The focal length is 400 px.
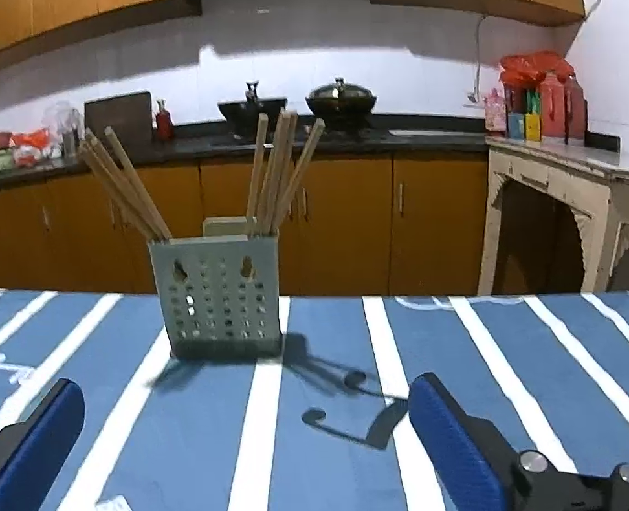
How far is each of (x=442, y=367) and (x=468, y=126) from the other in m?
1.91

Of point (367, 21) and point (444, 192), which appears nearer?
point (444, 192)

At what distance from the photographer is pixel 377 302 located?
1.847 ft

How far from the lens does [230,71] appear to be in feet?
6.24

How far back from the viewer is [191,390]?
0.38m

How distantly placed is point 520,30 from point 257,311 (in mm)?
2320

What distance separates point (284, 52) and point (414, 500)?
204.4 centimetres

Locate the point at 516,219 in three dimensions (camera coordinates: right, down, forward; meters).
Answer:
(0.889, -0.157, 1.583)

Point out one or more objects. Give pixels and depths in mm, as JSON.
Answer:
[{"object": "perforated holder", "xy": [223, 299], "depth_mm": 407}]

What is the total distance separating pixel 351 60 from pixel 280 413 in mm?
1938

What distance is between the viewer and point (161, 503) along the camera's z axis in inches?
9.52

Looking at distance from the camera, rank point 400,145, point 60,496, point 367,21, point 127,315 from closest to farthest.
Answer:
point 60,496 < point 127,315 < point 400,145 < point 367,21

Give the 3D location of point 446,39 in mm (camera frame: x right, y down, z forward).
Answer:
(754, -1144, 1848)

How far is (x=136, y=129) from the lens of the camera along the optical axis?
1.94 meters

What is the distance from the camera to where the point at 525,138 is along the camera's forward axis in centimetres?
181.9

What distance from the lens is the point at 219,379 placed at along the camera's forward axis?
0.40 meters

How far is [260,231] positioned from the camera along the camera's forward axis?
38.2 centimetres

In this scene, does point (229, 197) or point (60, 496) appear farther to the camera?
point (229, 197)
